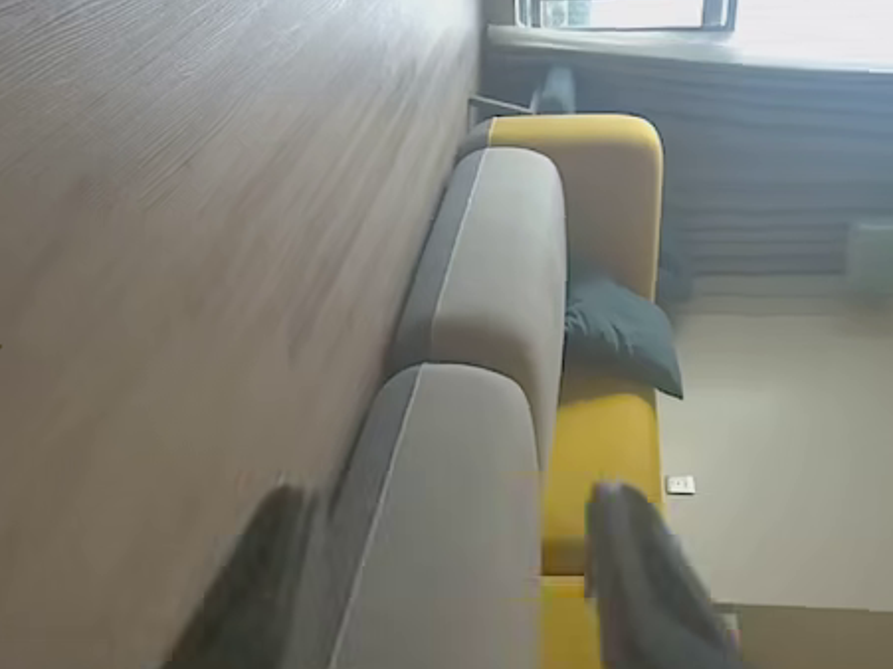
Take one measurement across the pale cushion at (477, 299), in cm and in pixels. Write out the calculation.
True size ≈ 36.3 cm
Endpoints: (409, 291), (561, 309)
Size in the image = √((561 - 409)² + (309 - 291)²) = 153 px
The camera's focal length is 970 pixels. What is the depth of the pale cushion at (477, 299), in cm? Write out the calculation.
Depth = focal length · true size / size in the image = 970 · 36.3 / 153 = 230.1 cm
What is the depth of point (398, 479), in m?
1.687
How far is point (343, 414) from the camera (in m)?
1.824
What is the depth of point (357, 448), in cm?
179.1
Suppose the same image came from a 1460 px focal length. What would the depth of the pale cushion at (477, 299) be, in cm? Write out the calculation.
Depth = focal length · true size / size in the image = 1460 · 36.3 / 153 = 346.4 cm
